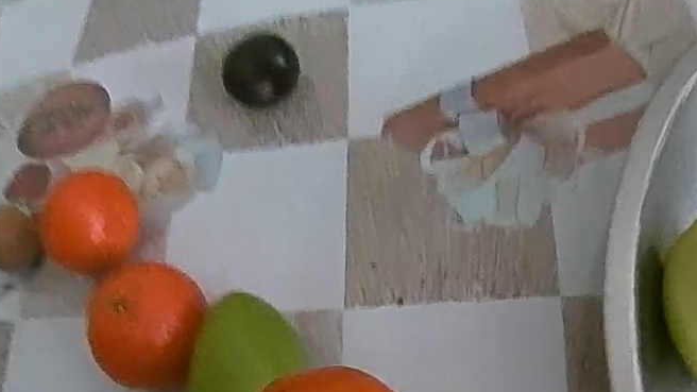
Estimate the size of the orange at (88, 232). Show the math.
True size: about 3.6 cm
Edge pixels: (88, 170), (88, 274)
Apparent size = 274 - 170 = 104 px
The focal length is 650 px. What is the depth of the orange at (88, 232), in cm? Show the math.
Depth = focal length * true size / apparent size = 650 * 3.6 / 104 = 22.5 cm
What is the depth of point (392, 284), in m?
0.202
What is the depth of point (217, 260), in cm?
22.2
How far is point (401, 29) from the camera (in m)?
0.234
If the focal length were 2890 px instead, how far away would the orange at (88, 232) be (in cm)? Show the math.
Depth = focal length * true size / apparent size = 2890 * 3.6 / 104 = 100.0 cm
